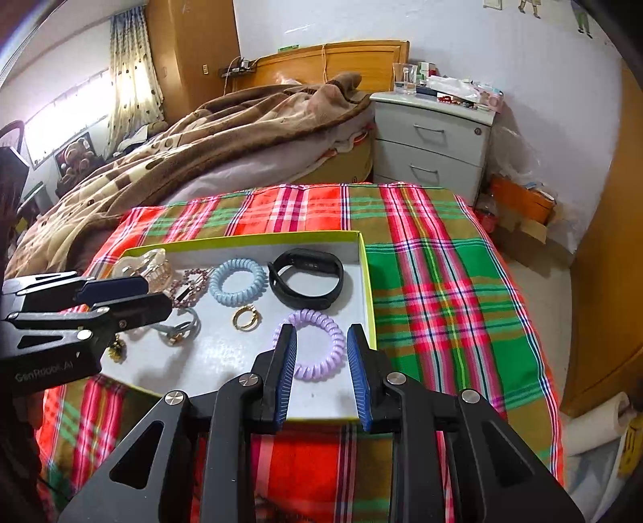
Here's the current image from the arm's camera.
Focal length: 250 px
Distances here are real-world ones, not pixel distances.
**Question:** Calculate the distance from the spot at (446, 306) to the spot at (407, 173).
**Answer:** 71.5 cm

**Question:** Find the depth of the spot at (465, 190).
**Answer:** 66.5 cm

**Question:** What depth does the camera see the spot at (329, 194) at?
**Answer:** 30.8 cm

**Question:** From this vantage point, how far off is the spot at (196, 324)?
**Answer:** 19.2 cm

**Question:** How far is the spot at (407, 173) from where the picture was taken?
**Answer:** 76.7 cm

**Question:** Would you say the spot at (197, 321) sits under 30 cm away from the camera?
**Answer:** yes

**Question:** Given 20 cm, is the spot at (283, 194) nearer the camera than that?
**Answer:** no

